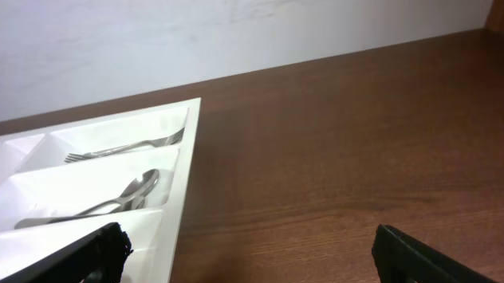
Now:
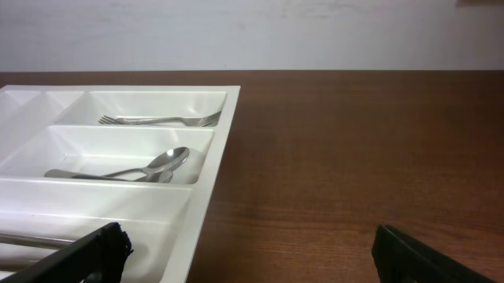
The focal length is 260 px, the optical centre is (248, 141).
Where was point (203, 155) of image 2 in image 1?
[173, 173]
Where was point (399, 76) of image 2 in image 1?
[355, 58]
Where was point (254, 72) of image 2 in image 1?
[216, 81]
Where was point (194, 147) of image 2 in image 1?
[164, 167]
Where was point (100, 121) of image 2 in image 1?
[66, 160]
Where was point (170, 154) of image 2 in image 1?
[140, 179]
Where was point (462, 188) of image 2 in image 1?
[425, 154]
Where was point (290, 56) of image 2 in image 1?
[248, 59]
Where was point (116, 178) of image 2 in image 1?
[90, 214]
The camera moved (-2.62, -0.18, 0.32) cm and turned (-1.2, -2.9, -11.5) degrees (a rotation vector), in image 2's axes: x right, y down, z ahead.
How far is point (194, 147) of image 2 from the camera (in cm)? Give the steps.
In image 1: (164, 167)
Lens distortion: small
Corrected for the turn = (164, 167) rotated by (1.2, 2.9, 11.5) degrees = (175, 146)
Parallax in x = 175 - 194 = -19 px
Pixels from centre = 175 - 248 = -73 px
Depth = (focal length * move right - pixels from centre * move ahead) / parallax = (260 * (-2.62) - (-73) * 0.32) / (-19) = (-681.2 - (-23.36)) / (-19) = -657.84 / (-19) = 34.6 cm
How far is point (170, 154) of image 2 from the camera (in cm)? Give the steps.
In image 1: (140, 179)
Lens distortion: small
Corrected for the turn = (140, 179) rotated by (1.2, 2.9, 11.5) degrees = (151, 152)
Parallax in x = 151 - 170 = -19 px
Pixels from centre = 151 - 248 = -97 px
Depth = (focal length * move right - pixels from centre * move ahead) / parallax = (260 * (-2.62) - (-97) * 0.32) / (-19) = (-681.2 - (-31.04)) / (-19) = -650.16 / (-19) = 34.2 cm
